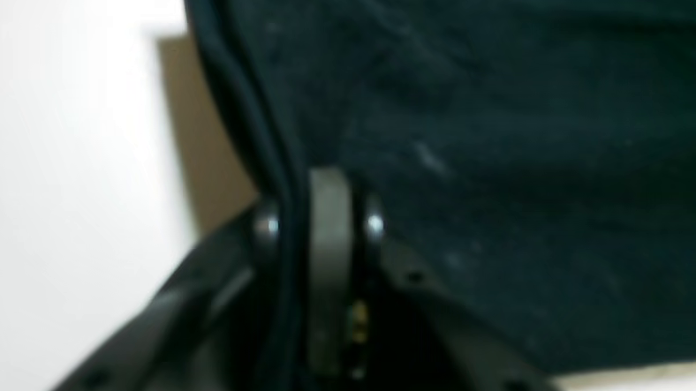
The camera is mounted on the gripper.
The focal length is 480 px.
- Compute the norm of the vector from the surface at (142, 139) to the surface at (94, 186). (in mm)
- 18 mm
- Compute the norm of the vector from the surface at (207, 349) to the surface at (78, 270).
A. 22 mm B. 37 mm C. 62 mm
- C
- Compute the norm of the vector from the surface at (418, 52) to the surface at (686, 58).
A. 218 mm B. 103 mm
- B
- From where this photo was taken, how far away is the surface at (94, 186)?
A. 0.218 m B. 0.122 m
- B
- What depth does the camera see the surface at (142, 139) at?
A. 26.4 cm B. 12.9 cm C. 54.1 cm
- B
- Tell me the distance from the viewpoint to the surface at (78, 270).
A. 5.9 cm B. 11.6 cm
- B
